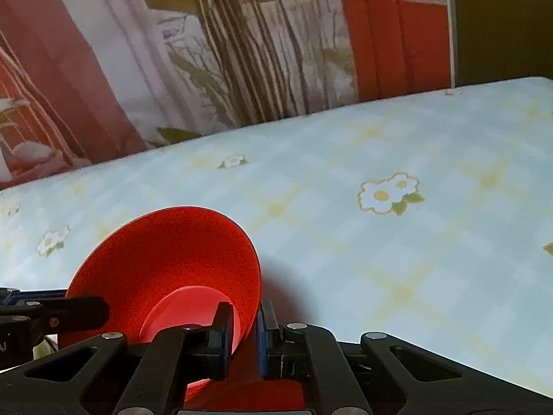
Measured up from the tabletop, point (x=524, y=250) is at 0.0cm.
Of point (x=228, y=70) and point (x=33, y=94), point (x=33, y=94) is higher.
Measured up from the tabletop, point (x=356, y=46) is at 4.2cm.
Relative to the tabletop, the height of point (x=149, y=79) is 5.3cm.
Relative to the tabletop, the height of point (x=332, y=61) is 3.0cm.
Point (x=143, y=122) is 0.0cm above the tabletop.
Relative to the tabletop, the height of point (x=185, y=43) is 8.3cm.
